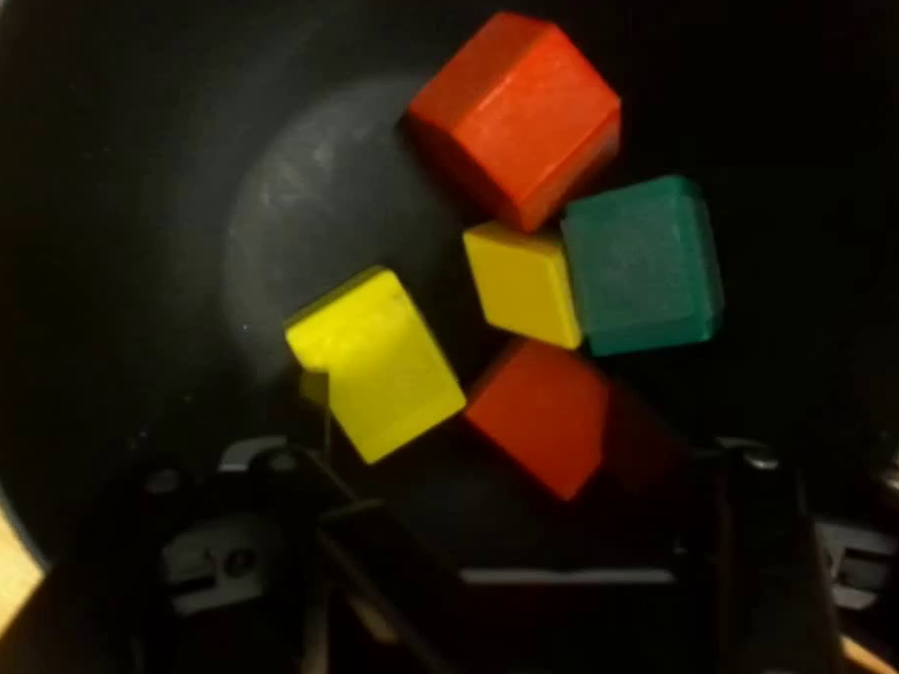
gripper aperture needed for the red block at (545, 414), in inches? 1.1 in
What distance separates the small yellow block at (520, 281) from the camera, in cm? 16.2 cm
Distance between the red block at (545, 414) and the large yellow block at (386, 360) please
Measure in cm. 4.0 cm
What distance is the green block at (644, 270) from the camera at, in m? 0.152 m
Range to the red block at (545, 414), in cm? 17.1 cm
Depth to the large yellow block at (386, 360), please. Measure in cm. 16.4 cm
